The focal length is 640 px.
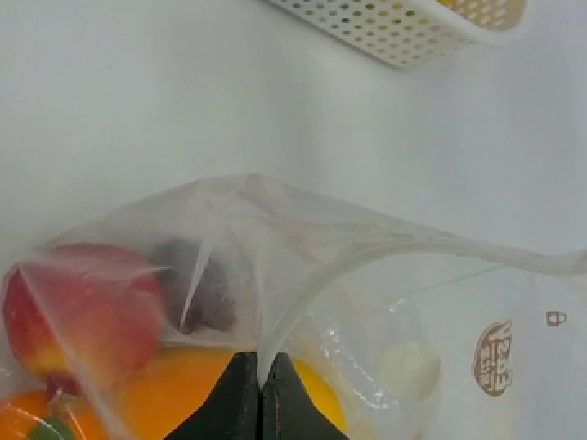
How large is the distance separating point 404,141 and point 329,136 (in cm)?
7.6

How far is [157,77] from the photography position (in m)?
0.39

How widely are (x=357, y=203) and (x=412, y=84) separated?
132 mm

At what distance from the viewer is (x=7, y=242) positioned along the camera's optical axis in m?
0.30

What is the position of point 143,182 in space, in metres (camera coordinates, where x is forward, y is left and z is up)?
(0.358, 0.085, 0.021)

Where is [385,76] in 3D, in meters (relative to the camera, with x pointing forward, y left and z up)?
(0.509, -0.069, 0.109)

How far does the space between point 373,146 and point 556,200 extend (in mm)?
226

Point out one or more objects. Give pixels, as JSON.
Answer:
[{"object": "red fruit", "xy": [77, 313]}, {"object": "clear zip-top bag", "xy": [510, 437]}]

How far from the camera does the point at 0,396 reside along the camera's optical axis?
11.04 inches

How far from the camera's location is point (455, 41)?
0.46 m

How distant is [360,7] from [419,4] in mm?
42

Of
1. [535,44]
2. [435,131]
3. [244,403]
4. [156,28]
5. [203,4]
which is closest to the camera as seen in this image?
[244,403]

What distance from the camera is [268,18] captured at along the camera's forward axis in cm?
45.4

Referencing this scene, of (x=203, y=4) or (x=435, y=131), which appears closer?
(x=203, y=4)

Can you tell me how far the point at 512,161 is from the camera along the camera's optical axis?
22.78 inches

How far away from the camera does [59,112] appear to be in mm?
342

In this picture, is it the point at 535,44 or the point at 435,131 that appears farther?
the point at 535,44

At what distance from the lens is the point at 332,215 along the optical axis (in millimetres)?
431
